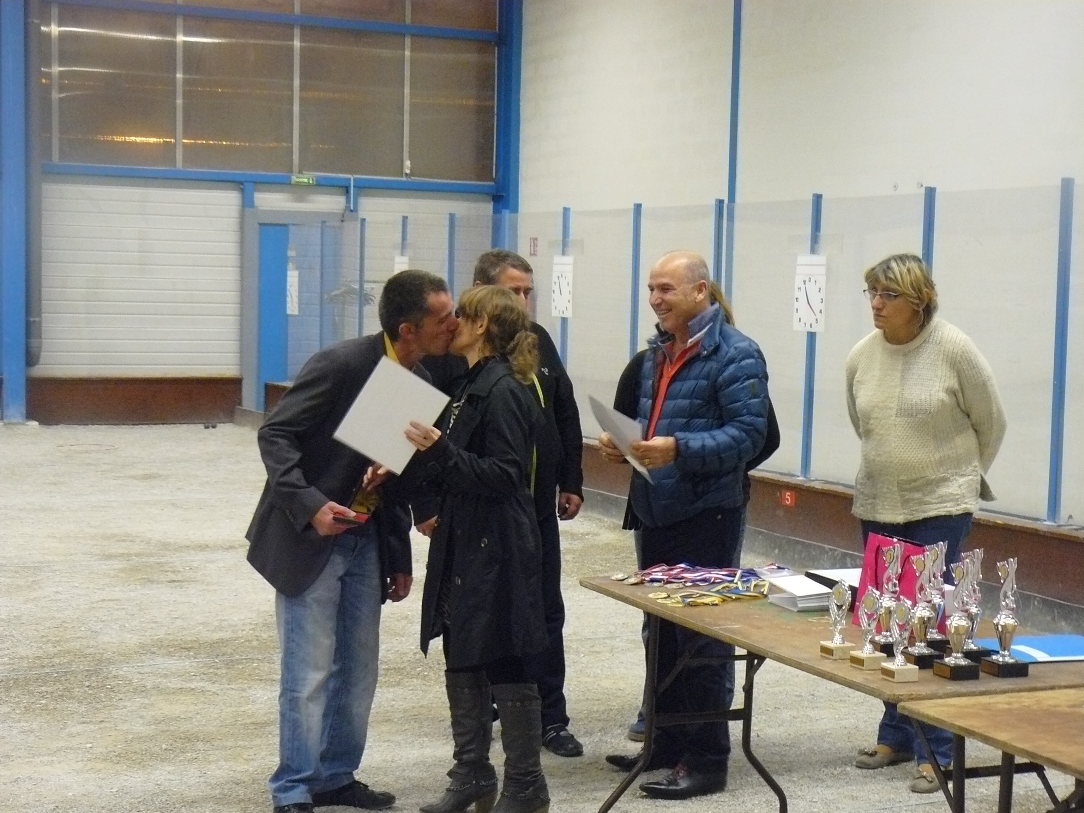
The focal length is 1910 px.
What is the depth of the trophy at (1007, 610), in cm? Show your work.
Edge pixels: (1004, 560), (1004, 677)
True size ≈ 26.6 cm
Apparent size = 677 - 560 = 117 px
Depth = focal length * true size / apparent size = 1910 * 26.6 / 117 = 434.2 cm
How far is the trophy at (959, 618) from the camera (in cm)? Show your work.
Edge pixels: (953, 564), (970, 679)
True size ≈ 26.2 cm
Apparent size = sqrt((970 - 953)^2 + (679 - 564)^2) = 116 px
Depth = focal length * true size / apparent size = 1910 * 26.2 / 116 = 431.4 cm
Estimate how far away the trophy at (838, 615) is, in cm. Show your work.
Edge pixels: (846, 584), (832, 658)
True size ≈ 17.9 cm
Apparent size = sqrt((846 - 832)^2 + (658 - 584)^2) = 75 px
Depth = focal length * true size / apparent size = 1910 * 17.9 / 75 = 455.9 cm
